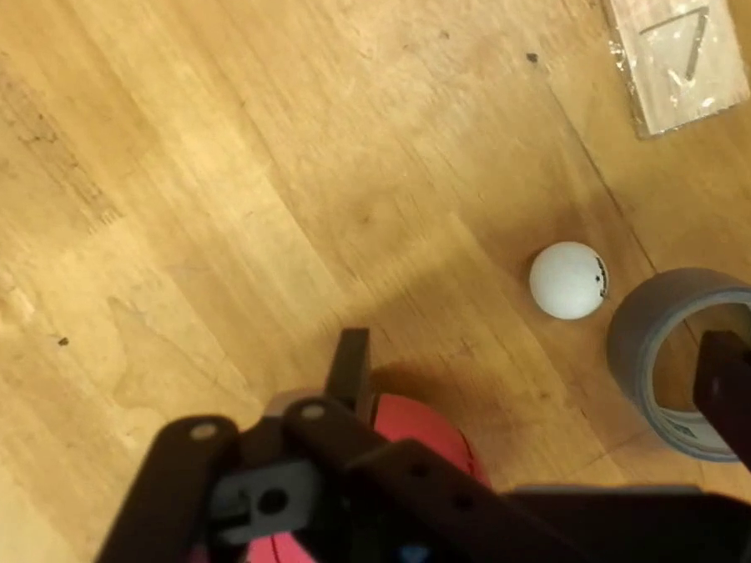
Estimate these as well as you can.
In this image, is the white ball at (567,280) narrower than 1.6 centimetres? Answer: No
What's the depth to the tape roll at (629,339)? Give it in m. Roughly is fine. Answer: I'd say 0.31 metres.
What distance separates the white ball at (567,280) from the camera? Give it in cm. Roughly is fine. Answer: Close to 31 centimetres.
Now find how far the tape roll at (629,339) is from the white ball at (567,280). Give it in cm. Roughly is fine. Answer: Straight line: 4 centimetres.
